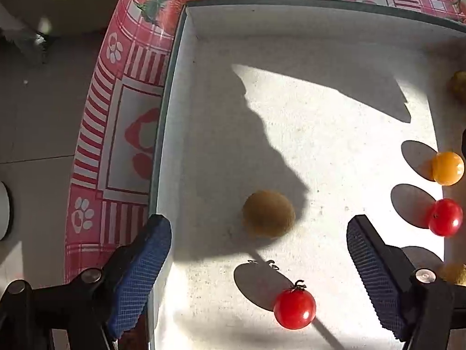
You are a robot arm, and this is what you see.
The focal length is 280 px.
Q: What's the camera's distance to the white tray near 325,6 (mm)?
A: 158 millimeters.
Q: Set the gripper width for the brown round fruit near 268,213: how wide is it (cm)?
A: My estimate is 3 centimeters.
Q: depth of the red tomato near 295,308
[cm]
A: Approximately 12 centimeters.
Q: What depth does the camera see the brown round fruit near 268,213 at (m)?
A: 0.13 meters.
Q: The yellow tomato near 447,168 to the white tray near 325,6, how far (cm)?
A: About 12 centimeters, straight-line.
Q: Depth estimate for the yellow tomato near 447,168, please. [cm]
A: About 14 centimeters.
